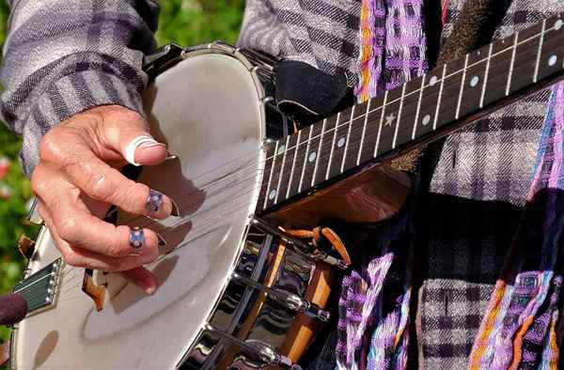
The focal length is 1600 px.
farther from camera: the point at (40, 249) or the fret @ (498, 70)?
=> the point at (40, 249)
farther from camera: the point at (383, 55) or the point at (482, 87)?
=> the point at (383, 55)
How far apart are the point at (482, 87) and the point at (361, 228) in real space, point to point?
=> 0.21 metres
At what distance from the camera does the point at (361, 228) appear?
=> 1.27 metres
How far is it from the point at (40, 249) over to the fret @ (498, 70)?
=> 0.58 metres
